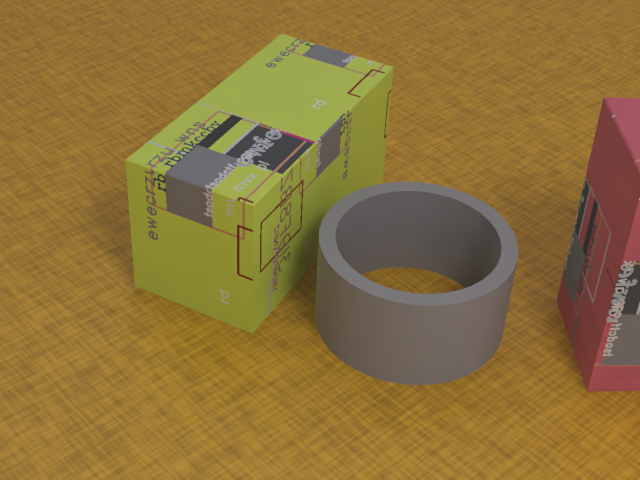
**Is it the spot at (512,141) or the box at pixel (255,178) that's closer to the camera?
A: the spot at (512,141) B: the box at pixel (255,178)**
B

**Any idea how far the spot at (421,373) is from the box at pixel (255,178)?
A: 6.0 centimetres B: 21.8 centimetres C: 11.4 centimetres D: 3.1 centimetres**
C

**Assess if the spot at (348,258) is at a larger distance from the camera than the spot at (107,464).
A: No B: Yes**
B

**please estimate depth for the spot at (116,318)
A: 107.9 centimetres B: 26.5 centimetres C: 13.1 centimetres D: 53.5 centimetres**
D

**camera to the spot at (483,285) distance pls
A: 18.6 centimetres B: 30.2 centimetres C: 11.4 centimetres D: 49.1 centimetres**
D

**What's the z-distance of the spot at (341,202) from the camera?
A: 53.4 centimetres B: 107.9 centimetres C: 218.0 centimetres**
A

**Can you tell how far the spot at (421,373) is from the camera?
A: 34.9 centimetres B: 50.4 centimetres C: 72.7 centimetres D: 24.2 centimetres**
B

